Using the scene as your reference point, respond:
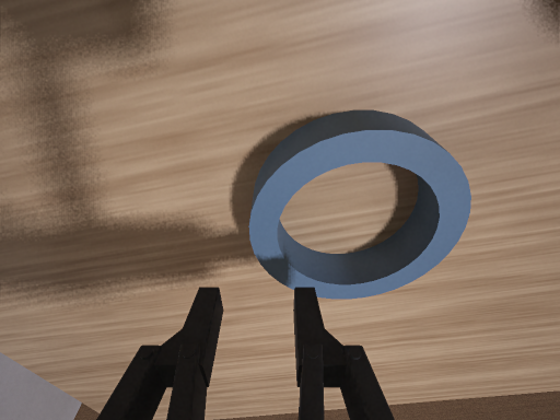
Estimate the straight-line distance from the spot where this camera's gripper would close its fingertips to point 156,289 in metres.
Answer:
0.101

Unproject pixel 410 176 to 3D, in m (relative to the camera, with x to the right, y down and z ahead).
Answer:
(0.067, -0.017, 0.143)

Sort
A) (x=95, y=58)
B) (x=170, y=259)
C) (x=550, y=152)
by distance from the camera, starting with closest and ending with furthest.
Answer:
(x=95, y=58) → (x=550, y=152) → (x=170, y=259)

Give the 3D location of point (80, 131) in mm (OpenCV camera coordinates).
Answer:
(-92, -36, 128)

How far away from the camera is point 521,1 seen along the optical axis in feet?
0.329

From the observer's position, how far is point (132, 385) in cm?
9.1

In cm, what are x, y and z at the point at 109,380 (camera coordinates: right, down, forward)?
(-17.1, 17.1, 28.1)

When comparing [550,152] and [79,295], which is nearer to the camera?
[550,152]

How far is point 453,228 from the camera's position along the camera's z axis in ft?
0.433

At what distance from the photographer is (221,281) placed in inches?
7.53

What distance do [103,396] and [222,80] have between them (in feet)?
1.185

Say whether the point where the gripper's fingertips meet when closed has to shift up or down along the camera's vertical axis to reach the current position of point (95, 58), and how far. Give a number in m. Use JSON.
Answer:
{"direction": "up", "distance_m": 0.102}

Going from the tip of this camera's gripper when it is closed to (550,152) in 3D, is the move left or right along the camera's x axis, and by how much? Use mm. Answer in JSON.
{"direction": "right", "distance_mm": 142}

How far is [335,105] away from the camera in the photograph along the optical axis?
122 millimetres

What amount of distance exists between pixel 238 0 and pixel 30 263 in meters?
0.199

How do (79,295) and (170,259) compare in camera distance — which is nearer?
(170,259)

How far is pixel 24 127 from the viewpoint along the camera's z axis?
12.7cm

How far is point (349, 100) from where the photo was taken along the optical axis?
12.0 centimetres

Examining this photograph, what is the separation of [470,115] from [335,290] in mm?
109

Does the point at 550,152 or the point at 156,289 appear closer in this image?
the point at 550,152

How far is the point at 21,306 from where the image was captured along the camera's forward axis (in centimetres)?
20.7

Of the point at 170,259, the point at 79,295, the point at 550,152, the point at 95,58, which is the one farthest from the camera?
the point at 79,295

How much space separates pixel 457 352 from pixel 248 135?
26.8 cm

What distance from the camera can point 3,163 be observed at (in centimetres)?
13.7

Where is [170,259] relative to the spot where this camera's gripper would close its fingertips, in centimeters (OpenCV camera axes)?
(-6.0, -1.0, 4.7)

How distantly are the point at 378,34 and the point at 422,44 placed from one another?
0.059 feet

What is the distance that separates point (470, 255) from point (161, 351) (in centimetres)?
18.2
